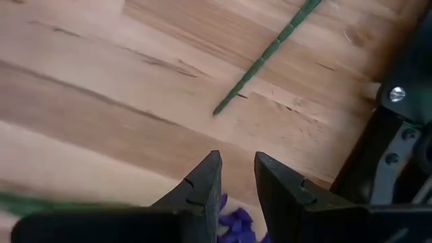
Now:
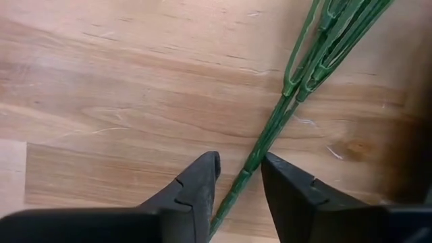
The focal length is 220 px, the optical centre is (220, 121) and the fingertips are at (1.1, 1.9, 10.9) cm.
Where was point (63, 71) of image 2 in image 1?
out of view
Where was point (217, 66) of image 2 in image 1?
out of view
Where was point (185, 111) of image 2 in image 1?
out of view
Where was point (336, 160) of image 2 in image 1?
[346, 41]
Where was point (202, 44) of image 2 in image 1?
out of view
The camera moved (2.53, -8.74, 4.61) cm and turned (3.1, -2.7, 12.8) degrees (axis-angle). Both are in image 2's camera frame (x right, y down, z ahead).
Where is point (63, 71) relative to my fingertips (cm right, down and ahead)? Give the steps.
Same point in image 1: out of view, so can't triangulate
Estimated depth ~ 9.1 cm
Right of the camera = (x - centre x) * depth / focal length = (63 - 220) * 9.1 / 220 = -6.5 cm
Down from the camera = (y - centre y) * depth / focal length = (71 - 121) * 9.1 / 220 = -2.1 cm
Offset = (right, down, depth) - fingertips = (-6.5, -2.1, 9.1) - (1.1, 1.9, 10.9) = (-7.6, -4.0, -1.8) cm
Between the fingers? no
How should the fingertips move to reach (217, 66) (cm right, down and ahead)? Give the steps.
Same point in image 1: out of view, so can't triangulate
Estimated depth ~ 9.5 cm
Right of the camera = (x - centre x) * depth / focal length = (217 - 220) * 9.5 / 220 = -0.1 cm
Down from the camera = (y - centre y) * depth / focal length = (66 - 121) * 9.5 / 220 = -2.4 cm
Offset = (right, down, depth) - fingertips = (-0.1, -2.4, 9.5) - (1.1, 1.9, 10.9) = (-1.2, -4.3, -1.4) cm
Between the fingers? no
